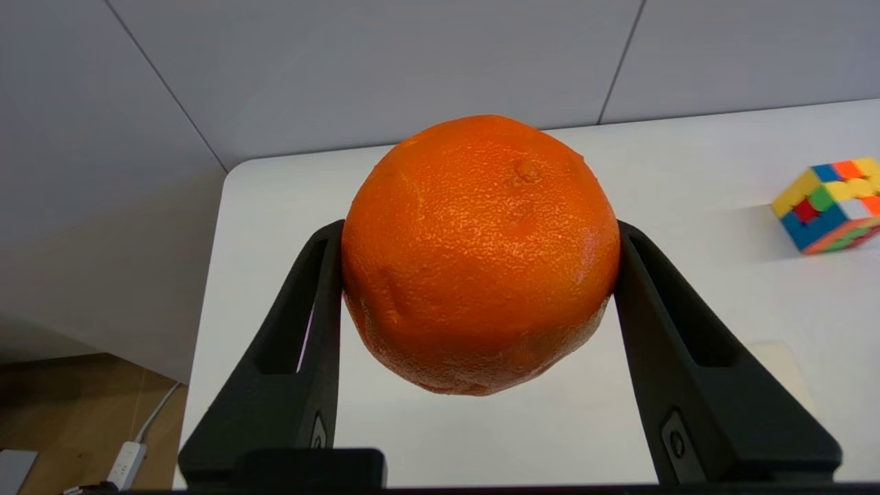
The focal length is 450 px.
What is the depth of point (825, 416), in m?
0.32
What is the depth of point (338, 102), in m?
0.41
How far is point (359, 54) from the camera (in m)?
0.36
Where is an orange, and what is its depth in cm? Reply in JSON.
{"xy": [481, 236], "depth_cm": 9.0}
